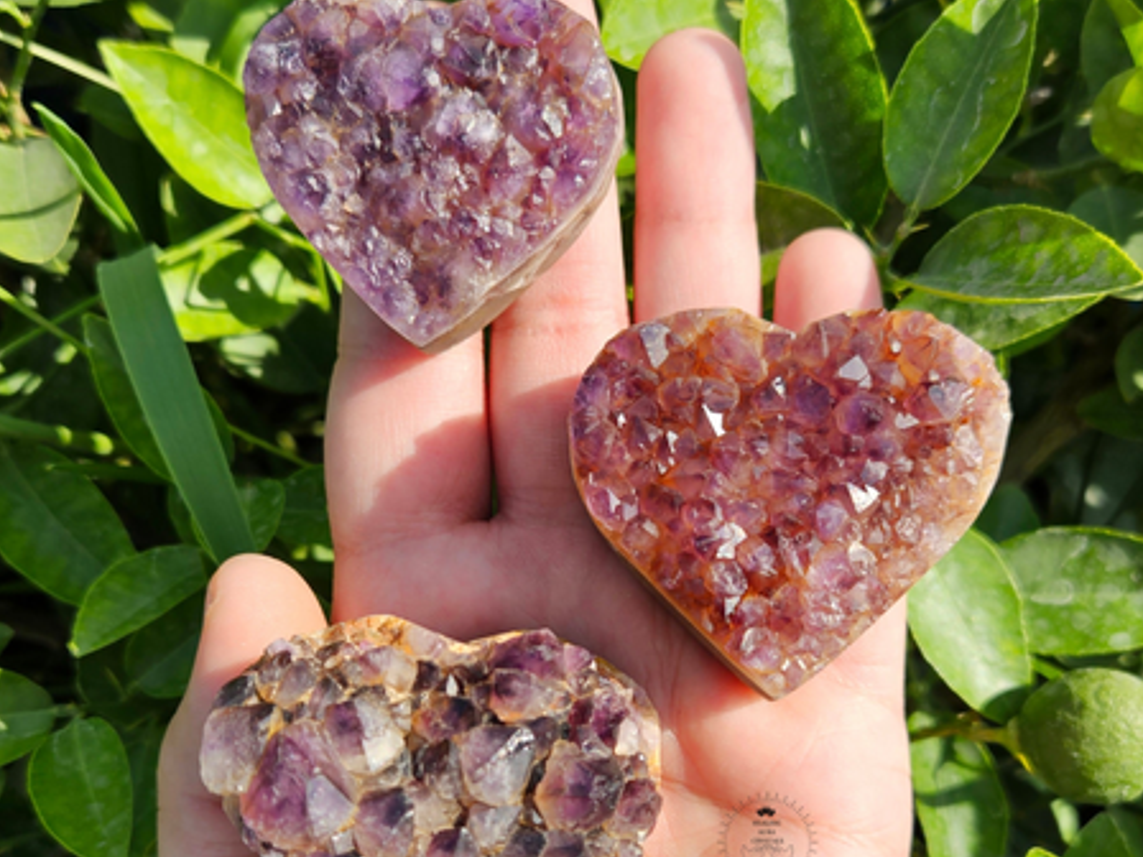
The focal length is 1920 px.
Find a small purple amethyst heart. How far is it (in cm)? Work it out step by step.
Pixel: (435, 144)
Endpoints: (248, 62), (593, 210)
Span in the image = sqrt((593 - 248)^2 + (210 - 62)^2) = 375 px
Real span: about 5.2 cm
Depth = focal length * real span / span in the image = 1920 * 5.2 / 375 = 26.6 cm
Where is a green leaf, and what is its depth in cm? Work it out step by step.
Pixel: (174, 401)
Endpoints: (121, 258), (233, 554)
Span in the image = sqrt((233 - 121)^2 + (554 - 258)^2) = 316 px
Real span: about 4.4 cm
Depth = focal length * real span / span in the image = 1920 * 4.4 / 316 = 26.7 cm
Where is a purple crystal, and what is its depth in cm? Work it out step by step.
Pixel: (437, 797)
Endpoints: (207, 735), (641, 853)
Span in the image = sqrt((641 - 207)^2 + (853 - 735)^2) = 450 px
Real span: about 6.0 cm
Depth = focal length * real span / span in the image = 1920 * 6.0 / 450 = 25.6 cm
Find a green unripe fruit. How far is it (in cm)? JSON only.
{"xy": [1095, 735], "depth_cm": 26.1}
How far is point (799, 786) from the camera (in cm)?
26.9
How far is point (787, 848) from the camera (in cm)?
26.8
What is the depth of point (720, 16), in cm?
28.8
